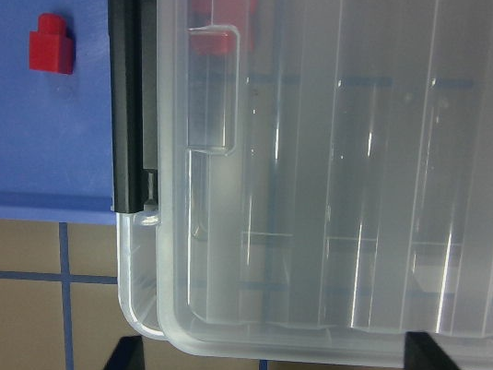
Query: Panning which way, left or right, would be a mistake if you want the lid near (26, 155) centred in the shot?
Result: right
Query: Which side should I shove the lid from, left or right, so it slides out of the frame across the more distant side edge?
Result: left
